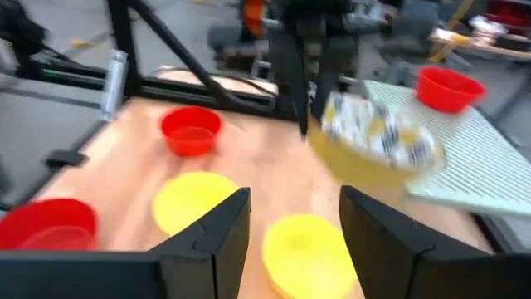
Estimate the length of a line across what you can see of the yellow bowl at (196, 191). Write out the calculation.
True span ≈ 11.0 cm
Edge pixels: (155, 219), (220, 175)
Span in pixels = √((220 - 155)² + (219 - 175)²) = 78 px
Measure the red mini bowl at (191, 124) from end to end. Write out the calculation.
True span ≈ 10.8 cm
Edge pixels: (162, 131), (219, 131)
Span in pixels = 219 - 162 = 57 px
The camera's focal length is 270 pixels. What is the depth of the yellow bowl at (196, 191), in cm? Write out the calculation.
Depth = focal length · true span / span in pixels = 270 · 11.0 / 78 = 38.1 cm
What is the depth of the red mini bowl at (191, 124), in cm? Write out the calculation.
Depth = focal length · true span / span in pixels = 270 · 10.8 / 57 = 51.2 cm
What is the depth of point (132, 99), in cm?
62.0
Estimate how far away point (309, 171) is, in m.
0.520
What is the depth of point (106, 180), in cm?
43.4
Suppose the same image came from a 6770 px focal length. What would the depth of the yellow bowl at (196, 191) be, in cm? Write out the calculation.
Depth = focal length · true span / span in pixels = 6770 · 11.0 / 78 = 954.7 cm
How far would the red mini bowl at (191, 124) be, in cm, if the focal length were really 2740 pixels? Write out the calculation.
Depth = focal length · true span / span in pixels = 2740 · 10.8 / 57 = 519.2 cm
